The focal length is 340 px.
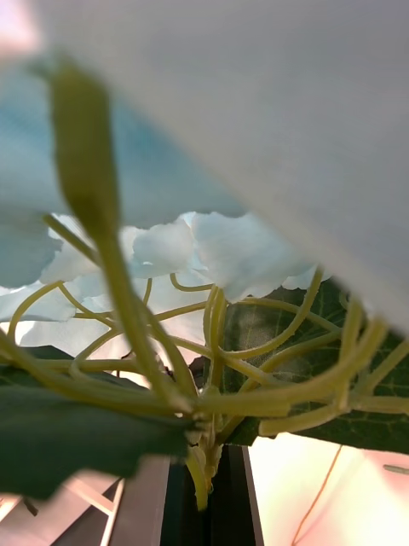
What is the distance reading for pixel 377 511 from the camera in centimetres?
37.6

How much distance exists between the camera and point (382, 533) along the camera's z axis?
0.36 m

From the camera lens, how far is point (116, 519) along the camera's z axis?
7.712 ft

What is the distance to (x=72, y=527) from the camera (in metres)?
2.87

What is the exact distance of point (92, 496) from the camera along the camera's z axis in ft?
8.77

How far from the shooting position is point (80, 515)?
9.417ft

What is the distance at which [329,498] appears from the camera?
432 millimetres
